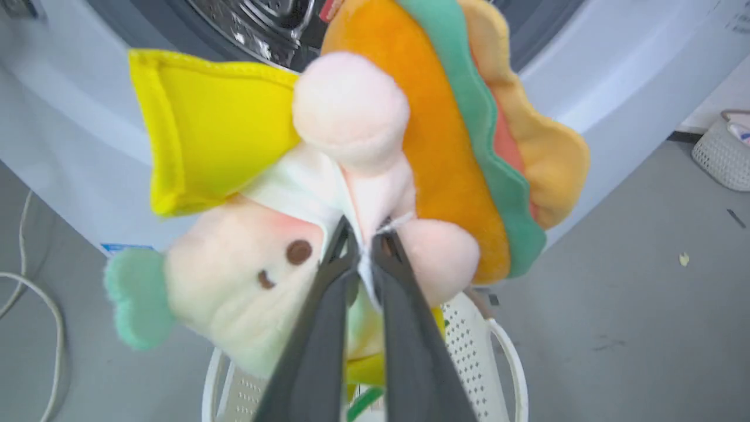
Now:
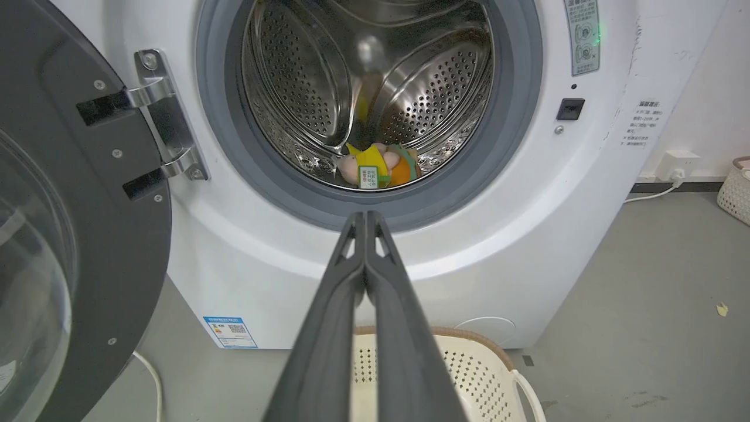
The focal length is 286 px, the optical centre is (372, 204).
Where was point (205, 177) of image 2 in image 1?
[31, 12]
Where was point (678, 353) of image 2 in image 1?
[641, 299]
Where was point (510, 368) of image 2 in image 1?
[486, 316]
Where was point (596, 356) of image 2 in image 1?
[563, 298]
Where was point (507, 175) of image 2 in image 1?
[545, 60]
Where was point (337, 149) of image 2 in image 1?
[295, 36]
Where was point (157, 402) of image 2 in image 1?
[58, 341]
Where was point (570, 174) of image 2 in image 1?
[635, 70]
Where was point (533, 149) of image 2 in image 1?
[598, 18]
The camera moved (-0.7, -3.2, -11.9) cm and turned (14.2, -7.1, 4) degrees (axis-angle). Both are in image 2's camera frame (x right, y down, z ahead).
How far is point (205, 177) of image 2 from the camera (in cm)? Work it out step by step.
Same point in image 1: (31, 12)
Lens distortion: too large to triangulate
Depth: about 33.8 cm
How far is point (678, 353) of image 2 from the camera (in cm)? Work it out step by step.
Same point in image 1: (641, 299)
Lens distortion: too large to triangulate
Depth: about 53.6 cm
